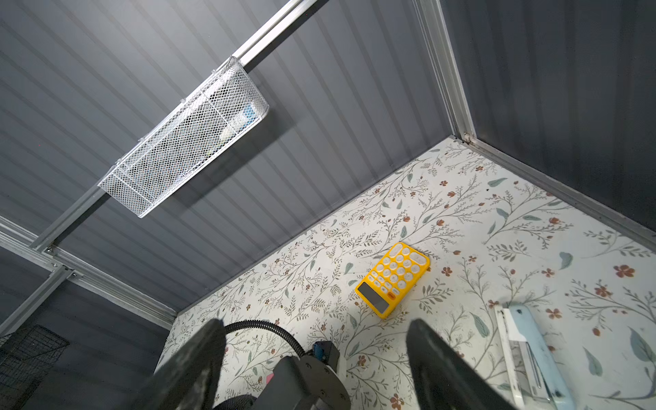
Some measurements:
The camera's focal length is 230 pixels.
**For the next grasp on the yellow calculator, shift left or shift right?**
In this image, the yellow calculator sits on the gripper's right.

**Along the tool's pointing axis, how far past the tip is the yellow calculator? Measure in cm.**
Along the tool axis, the yellow calculator sits beyond the tool tip by 26.1 cm.

